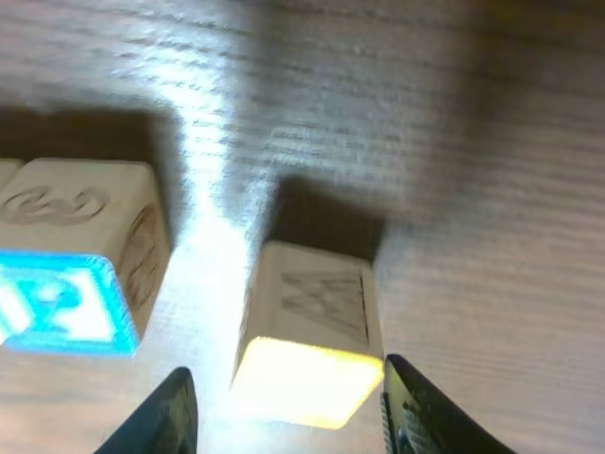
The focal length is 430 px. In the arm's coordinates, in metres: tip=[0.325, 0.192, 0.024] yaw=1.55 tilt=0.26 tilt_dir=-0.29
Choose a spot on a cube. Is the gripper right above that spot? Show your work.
Cube: at (309, 353)
Where the gripper would land: (277, 384)
Error right in the picture ≈ 0.007 m
Error up in the picture ≈ 0.012 m
Picture right, in the arm's axes = (cos(yaw), sin(yaw)) = (cos(1.55), sin(1.55)) = (0.021, 1.000)
Picture up, in the arm's axes = (-sin(yaw), cos(yaw)) = (-1.000, 0.021)
Move = error right · picture right + error up · picture up = 0.007 · (0.021, 1.000) + 0.012 · (-1.000, 0.021) = (-0.012, 0.007) m
Target = tip + move = (0.325, 0.192) + (-0.012, 0.007) = (0.313, 0.199) m
Distance to move = √((-0.012)² + 0.007²) = 0.014 m
Lined up (within 0.02 m)? 0.014 < 0.02, so yes
